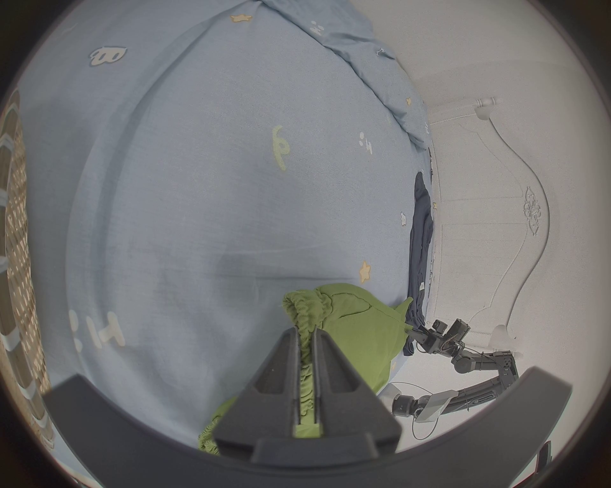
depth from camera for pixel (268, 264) 15.5 centimetres
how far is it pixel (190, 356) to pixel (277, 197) 16.8 centimetres
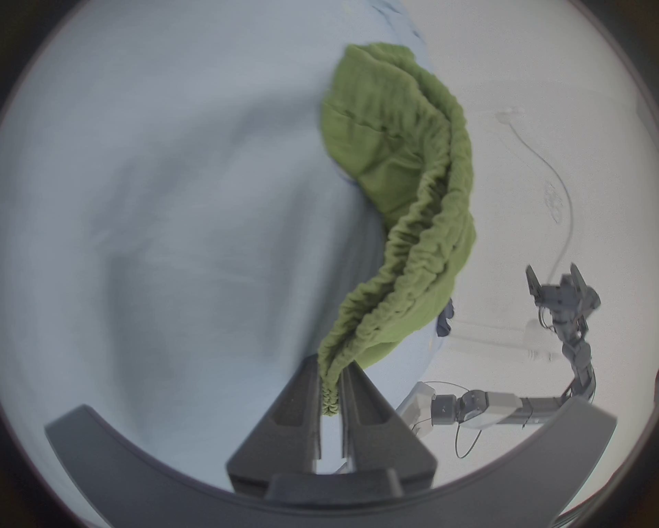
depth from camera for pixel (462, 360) 63.9 centimetres
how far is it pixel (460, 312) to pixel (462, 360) 22.3 centimetres
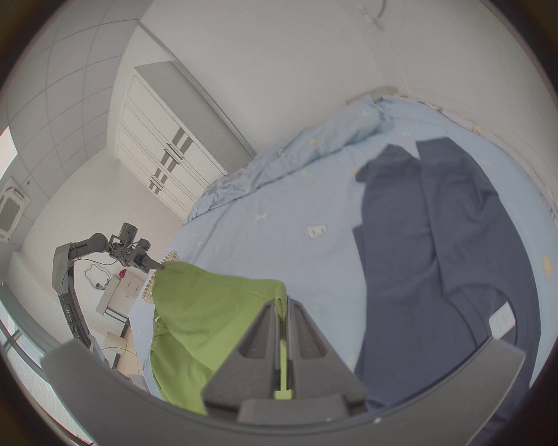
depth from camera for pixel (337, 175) 40.0 centimetres
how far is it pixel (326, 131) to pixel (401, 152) 31.3 centimetres
